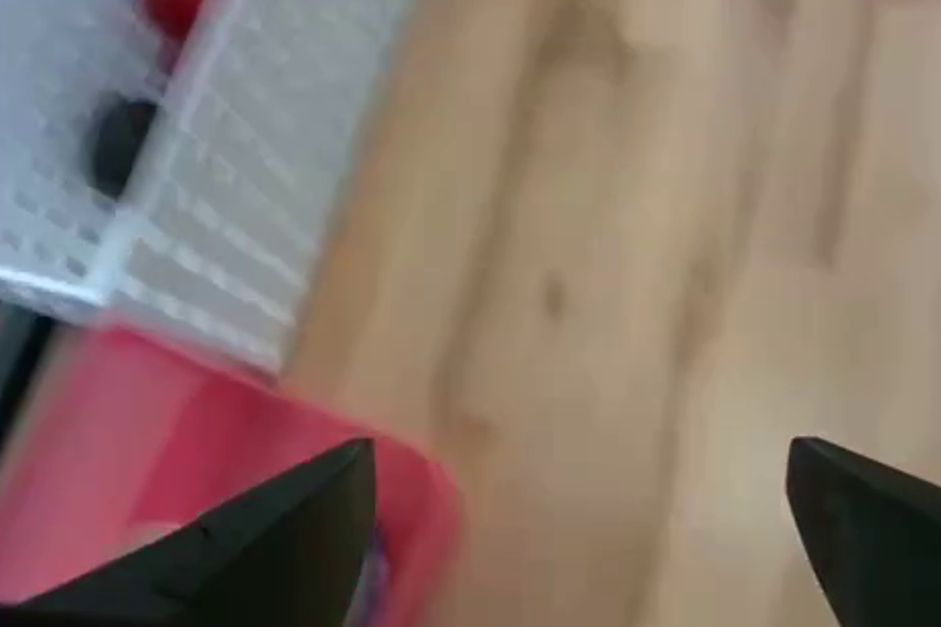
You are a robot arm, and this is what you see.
gripper move toward the white perforated basket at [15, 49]: left: 256 millimetres / up: 83 millimetres / forward: 244 millimetres
